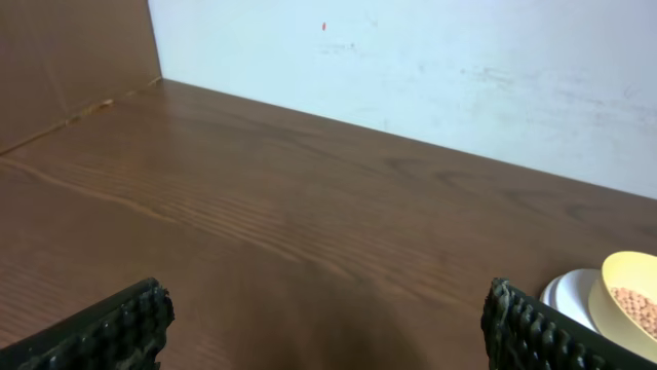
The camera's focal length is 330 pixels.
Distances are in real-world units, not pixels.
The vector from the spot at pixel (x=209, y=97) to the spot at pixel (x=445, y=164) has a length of 48cm.
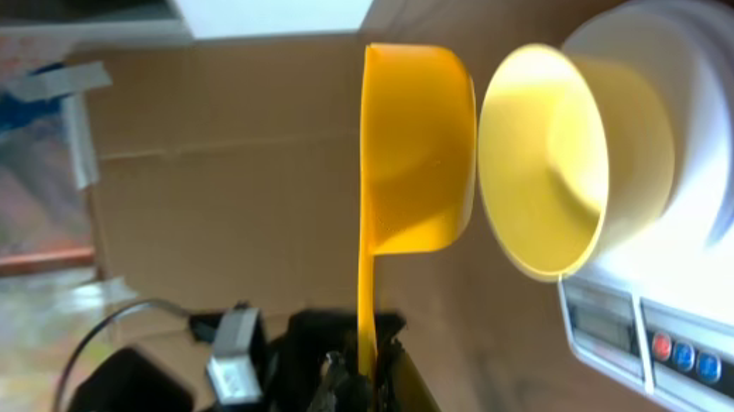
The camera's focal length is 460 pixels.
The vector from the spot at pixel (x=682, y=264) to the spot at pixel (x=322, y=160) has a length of 84cm.
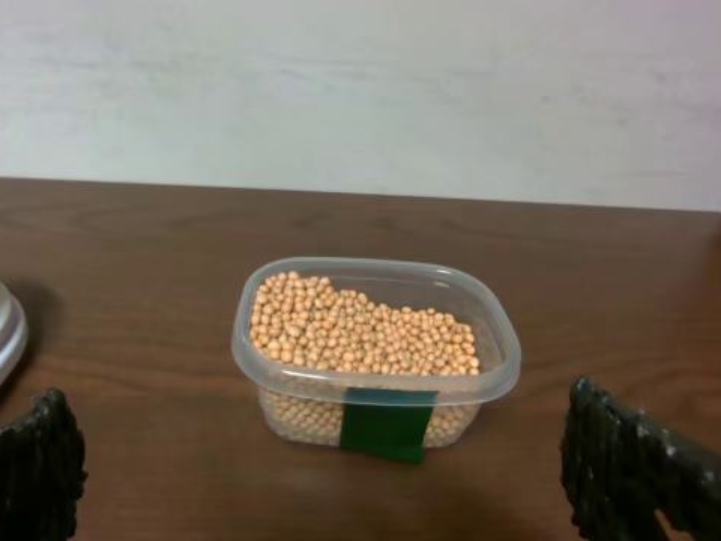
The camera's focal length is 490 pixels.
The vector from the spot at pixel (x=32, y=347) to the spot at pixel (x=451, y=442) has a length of 29cm.
